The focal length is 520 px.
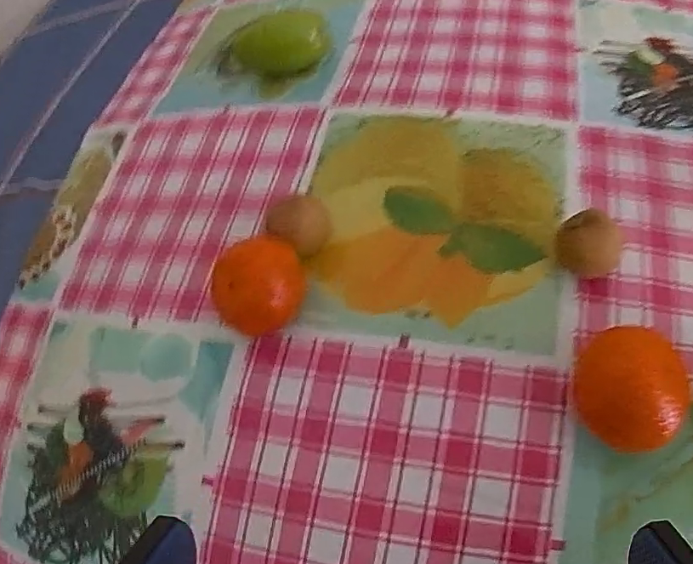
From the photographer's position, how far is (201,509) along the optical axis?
178mm

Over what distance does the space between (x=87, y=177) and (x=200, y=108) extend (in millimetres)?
80

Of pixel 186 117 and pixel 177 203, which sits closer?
pixel 177 203

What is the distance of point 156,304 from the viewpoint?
228 mm

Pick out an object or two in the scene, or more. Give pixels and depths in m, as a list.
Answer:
- green apple [276,43]: 0.265 m

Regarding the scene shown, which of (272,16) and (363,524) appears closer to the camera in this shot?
(363,524)

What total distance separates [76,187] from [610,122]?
297mm

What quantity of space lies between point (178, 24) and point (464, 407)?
350 mm

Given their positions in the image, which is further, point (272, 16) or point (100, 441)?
point (272, 16)

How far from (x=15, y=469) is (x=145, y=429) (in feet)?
0.280

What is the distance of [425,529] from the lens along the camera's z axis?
15.7cm

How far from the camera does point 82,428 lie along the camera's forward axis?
20.8 cm

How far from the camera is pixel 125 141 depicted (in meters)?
0.295

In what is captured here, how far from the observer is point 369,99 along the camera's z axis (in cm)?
25.9

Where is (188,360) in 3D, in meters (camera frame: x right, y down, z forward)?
(-0.066, 0.031, 0.210)

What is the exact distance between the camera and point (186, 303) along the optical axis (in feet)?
0.735

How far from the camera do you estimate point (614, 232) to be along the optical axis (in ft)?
0.564

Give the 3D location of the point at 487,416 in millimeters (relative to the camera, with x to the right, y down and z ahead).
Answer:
(48, 46, 171)
